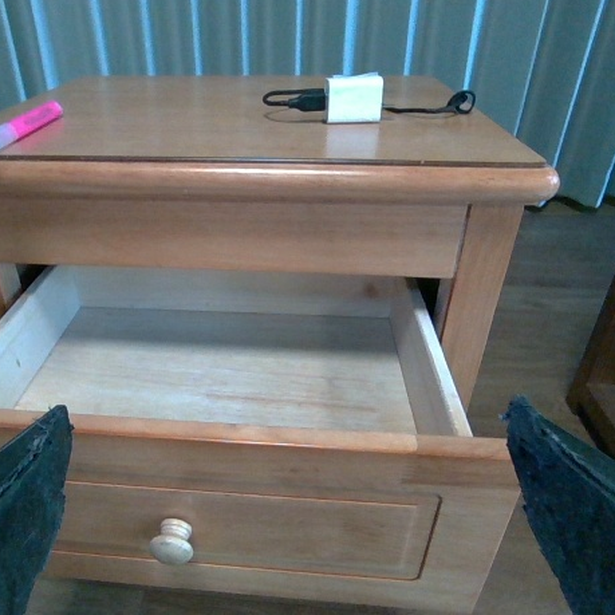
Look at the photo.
(1) Find how much the round pale knob is above or below the end effector axis, per the wrist camera.
Solution: Down by 19.4 cm.
(2) How far forward must the end effector still travel before its fingertips draw even with the pink marker?
Solution: 33.8 cm.
(3) Should you shift left or right to be lined up with the round pale knob?
Solution: Left.
(4) How deep is the round pale knob relative to the fingertips, in the gripper's pointing direction?
Solution: 10.8 cm.
